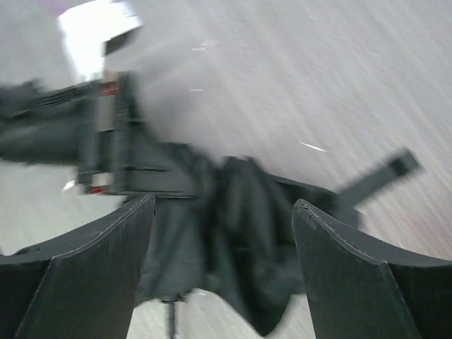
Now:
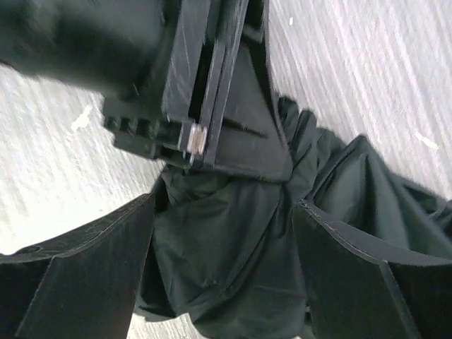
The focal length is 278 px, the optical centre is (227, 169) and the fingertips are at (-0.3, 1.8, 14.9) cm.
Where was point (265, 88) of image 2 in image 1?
[155, 144]
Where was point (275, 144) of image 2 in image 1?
[176, 173]
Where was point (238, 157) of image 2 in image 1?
[149, 184]
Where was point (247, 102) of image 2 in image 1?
[147, 154]
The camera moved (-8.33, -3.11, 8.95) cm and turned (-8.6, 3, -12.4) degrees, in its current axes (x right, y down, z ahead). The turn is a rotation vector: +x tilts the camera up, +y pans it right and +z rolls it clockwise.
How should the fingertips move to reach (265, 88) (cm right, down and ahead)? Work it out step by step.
In image 1: (155, 144)
Lens distortion: small
Corrected for the turn = (155, 144) rotated by (8.6, -3, 12.4) degrees = (149, 83)
Disparity in x = 149 - 265 = -116 px
Pixels from centre = 149 - 227 = -78 px
Depth = (focal length * move right - pixels from centre * move ahead) / disparity = (278 * (-8.33) - (-78) * 8.95) / (-116) = (-2315.74 - (-698.1)) / (-116) = -1617.64 / (-116) = 13.9 cm
Right of the camera = (x - centre x) * depth / focal length = (265 - 227) * 13.9 / 278 = 1.9 cm
Down from the camera = (y - centre y) * depth / focal length = (88 - 169) * 13.9 / 278 = -4.1 cm
Offset = (right, down, depth) - fingertips = (1.9, -4.1, 13.9) - (-0.3, 1.8, 14.9) = (2.2, -5.9, -1.0) cm
Between the fingers? no
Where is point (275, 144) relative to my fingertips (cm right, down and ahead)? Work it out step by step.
In image 1: (176, 173)
Lens distortion: small
Corrected for the turn = (176, 173) rotated by (8.6, -3, 12.4) degrees = (165, 118)
Disparity in x = 165 - 275 = -110 px
Pixels from centre = 165 - 227 = -62 px
Depth = (focal length * move right - pixels from centre * move ahead) / disparity = (278 * (-8.33) - (-62) * 8.95) / (-110) = (-2315.74 - (-554.9)) / (-110) = -1760.84 / (-110) = 16.0 cm
Right of the camera = (x - centre x) * depth / focal length = (275 - 227) * 16.0 / 278 = 2.8 cm
Down from the camera = (y - centre y) * depth / focal length = (144 - 169) * 16.0 / 278 = -1.4 cm
Offset = (right, down, depth) - fingertips = (2.8, -1.4, 16.0) - (-0.3, 1.8, 14.9) = (3.1, -3.2, 1.1) cm
Between the fingers? no
